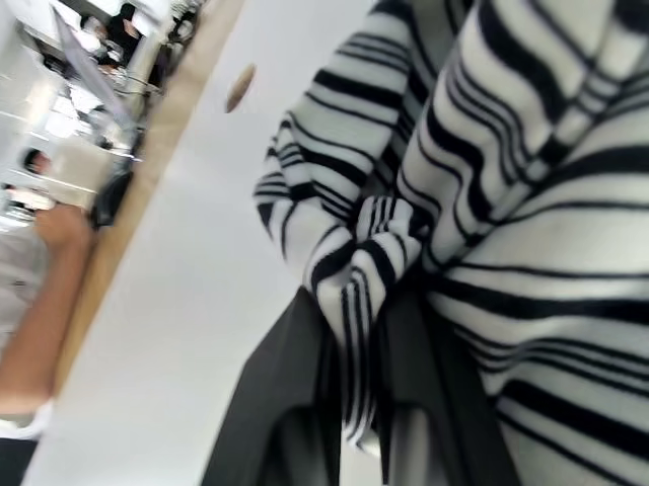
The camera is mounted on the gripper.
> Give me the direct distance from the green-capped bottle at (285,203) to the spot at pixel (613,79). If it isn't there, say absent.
absent
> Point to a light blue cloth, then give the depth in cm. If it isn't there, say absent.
absent
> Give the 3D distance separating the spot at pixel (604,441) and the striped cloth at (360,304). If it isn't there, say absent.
5.2 cm
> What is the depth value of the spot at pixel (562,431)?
6.0 cm
